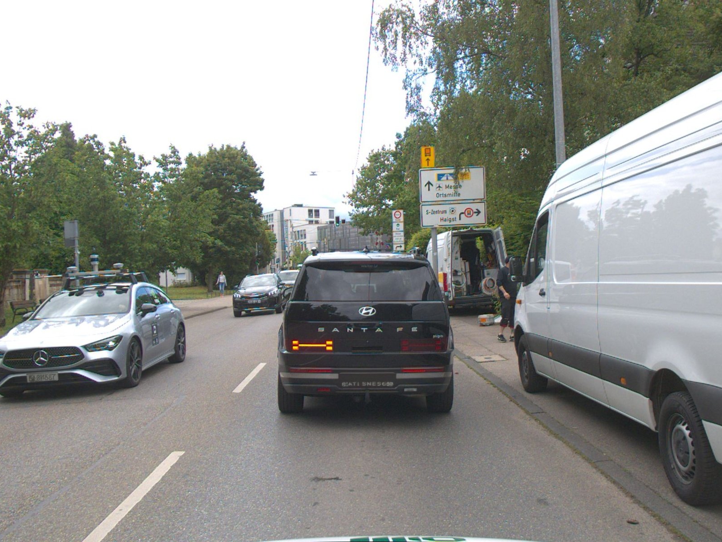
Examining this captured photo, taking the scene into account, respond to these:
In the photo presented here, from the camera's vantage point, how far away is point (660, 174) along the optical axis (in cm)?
512

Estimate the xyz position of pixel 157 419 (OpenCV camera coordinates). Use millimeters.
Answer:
(-2129, 1483, 7666)

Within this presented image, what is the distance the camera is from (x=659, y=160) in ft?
16.9

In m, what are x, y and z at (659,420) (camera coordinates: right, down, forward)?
(2.13, 1.01, 5.17)

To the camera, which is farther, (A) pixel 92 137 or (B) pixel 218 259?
(B) pixel 218 259

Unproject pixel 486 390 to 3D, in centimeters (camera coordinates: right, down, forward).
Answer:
(162, 148, 944)

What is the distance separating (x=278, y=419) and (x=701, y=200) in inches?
178

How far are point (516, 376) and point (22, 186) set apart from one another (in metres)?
16.2

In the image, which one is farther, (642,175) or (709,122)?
(642,175)

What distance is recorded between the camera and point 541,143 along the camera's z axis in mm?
19026

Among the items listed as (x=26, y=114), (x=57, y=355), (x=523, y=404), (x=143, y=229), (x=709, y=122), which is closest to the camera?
(x=709, y=122)

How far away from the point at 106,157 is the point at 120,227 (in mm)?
2917

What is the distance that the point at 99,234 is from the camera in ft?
103

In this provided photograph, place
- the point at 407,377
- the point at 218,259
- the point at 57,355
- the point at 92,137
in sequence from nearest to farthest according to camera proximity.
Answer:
the point at 407,377, the point at 57,355, the point at 92,137, the point at 218,259

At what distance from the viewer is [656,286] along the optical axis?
16.5ft

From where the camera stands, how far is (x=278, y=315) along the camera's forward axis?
2652 cm

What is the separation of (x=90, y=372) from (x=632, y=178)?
7447 mm

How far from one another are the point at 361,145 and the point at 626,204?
76.7 ft

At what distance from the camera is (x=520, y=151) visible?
1922 cm

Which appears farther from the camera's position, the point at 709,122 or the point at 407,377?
the point at 407,377

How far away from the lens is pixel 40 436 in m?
7.09

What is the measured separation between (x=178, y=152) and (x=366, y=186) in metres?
30.5

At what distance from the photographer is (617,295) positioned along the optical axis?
5837 millimetres
